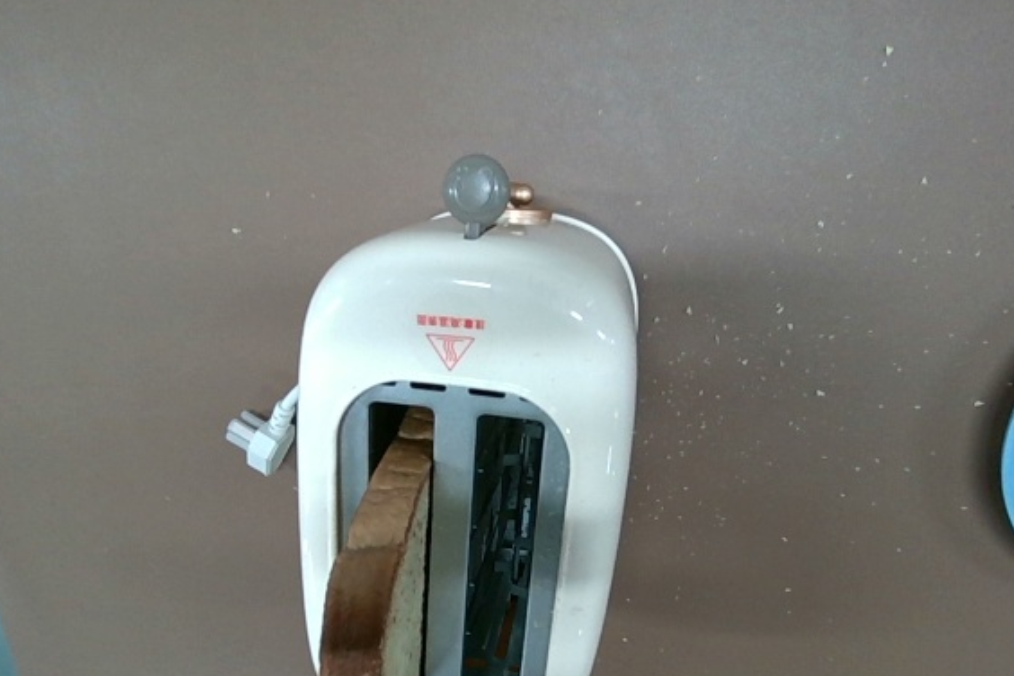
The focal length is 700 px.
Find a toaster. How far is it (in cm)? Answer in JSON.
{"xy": [488, 317], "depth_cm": 23.9}
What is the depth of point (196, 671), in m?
0.532
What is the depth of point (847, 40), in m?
0.330
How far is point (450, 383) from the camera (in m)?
0.253
